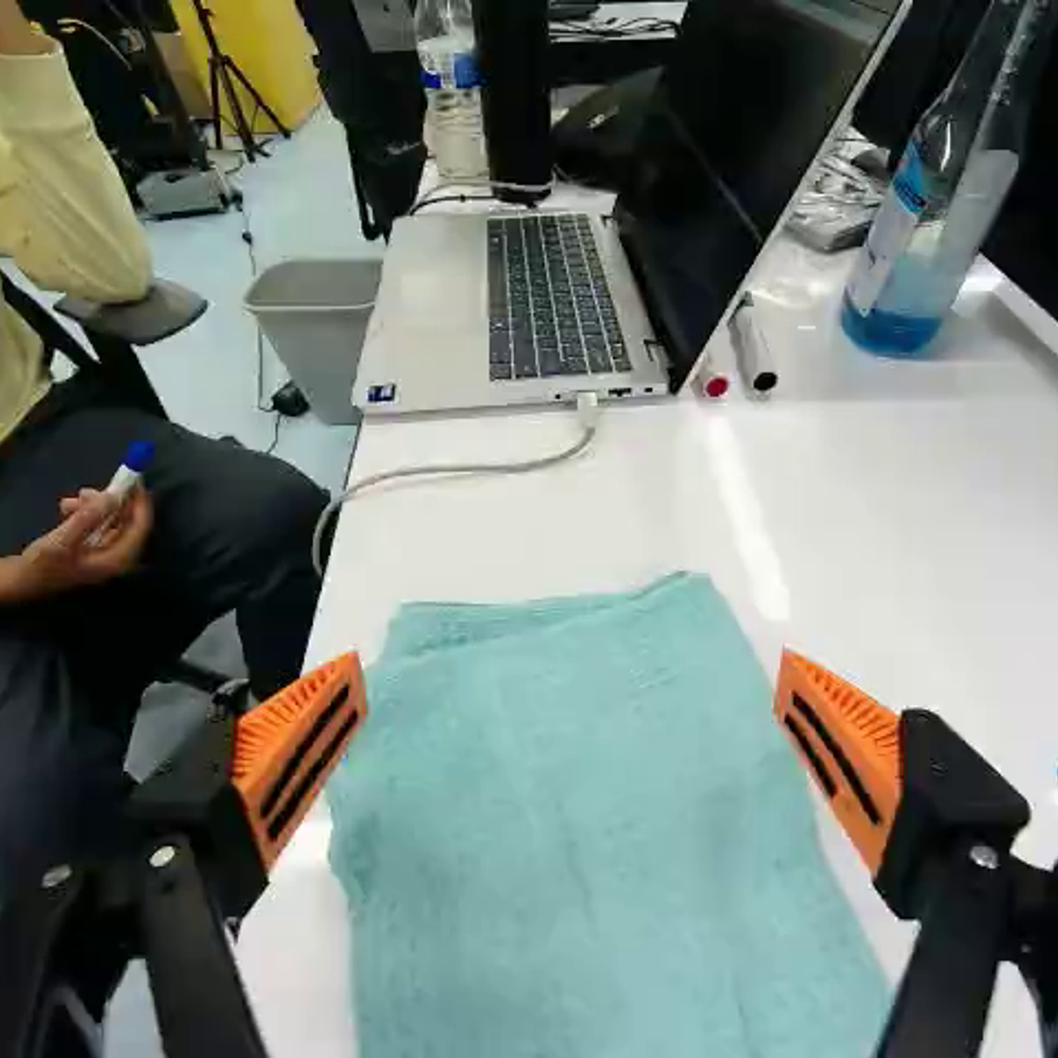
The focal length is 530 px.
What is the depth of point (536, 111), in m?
0.531
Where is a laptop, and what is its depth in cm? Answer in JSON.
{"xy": [556, 296], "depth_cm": 44.4}
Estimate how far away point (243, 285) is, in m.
2.086
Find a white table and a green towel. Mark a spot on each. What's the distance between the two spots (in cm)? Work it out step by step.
White table: at (895, 532), depth: about 30.2 cm
Green towel: at (587, 816), depth: about 20.0 cm
Gap in the image plane: about 21.5 cm
Depth gap = 30.2 - 20.0 = 10.2 cm
Straight-line distance = sqrt(gap in the image plane^2 + depth gap^2) = sqrt(21.5^2 + 10.2^2) = 23.8 cm
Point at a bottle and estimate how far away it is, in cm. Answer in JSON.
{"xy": [929, 208], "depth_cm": 33.8}
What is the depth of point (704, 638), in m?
0.251
